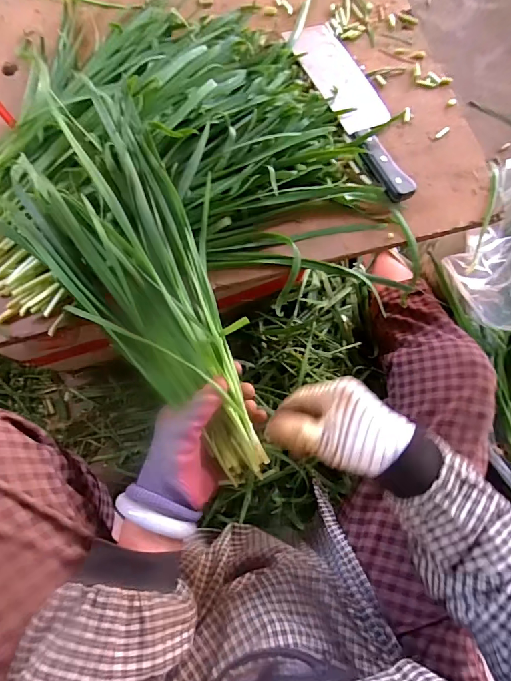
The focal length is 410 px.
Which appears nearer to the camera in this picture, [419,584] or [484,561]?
[484,561]

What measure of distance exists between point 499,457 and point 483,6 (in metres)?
1.285

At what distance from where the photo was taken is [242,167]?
44.3cm

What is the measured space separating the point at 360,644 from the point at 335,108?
22.20 inches

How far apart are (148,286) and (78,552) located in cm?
23.2

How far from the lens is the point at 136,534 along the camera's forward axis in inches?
13.19

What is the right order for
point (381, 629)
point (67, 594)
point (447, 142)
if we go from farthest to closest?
point (447, 142) > point (381, 629) > point (67, 594)

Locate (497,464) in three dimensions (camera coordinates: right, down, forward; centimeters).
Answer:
(32.8, 16.9, 55.2)

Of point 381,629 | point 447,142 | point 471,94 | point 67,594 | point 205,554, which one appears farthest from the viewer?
point 471,94

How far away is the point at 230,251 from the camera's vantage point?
0.450m

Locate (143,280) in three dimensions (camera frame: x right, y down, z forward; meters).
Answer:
(-0.103, -0.056, 0.376)

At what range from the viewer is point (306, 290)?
724mm

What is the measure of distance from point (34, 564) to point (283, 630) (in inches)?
7.91

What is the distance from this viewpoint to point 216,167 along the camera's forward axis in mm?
440

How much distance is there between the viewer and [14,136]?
16.41 inches

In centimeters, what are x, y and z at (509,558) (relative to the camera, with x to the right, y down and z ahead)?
(19.0, 16.4, 30.5)

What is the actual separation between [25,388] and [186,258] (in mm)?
561

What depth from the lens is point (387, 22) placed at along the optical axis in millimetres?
562

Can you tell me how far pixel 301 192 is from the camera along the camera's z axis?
0.456 m

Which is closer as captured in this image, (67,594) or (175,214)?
(67,594)

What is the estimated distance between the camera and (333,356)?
63.2 cm

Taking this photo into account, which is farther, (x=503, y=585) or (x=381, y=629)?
(x=381, y=629)

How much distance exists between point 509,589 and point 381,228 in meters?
0.355
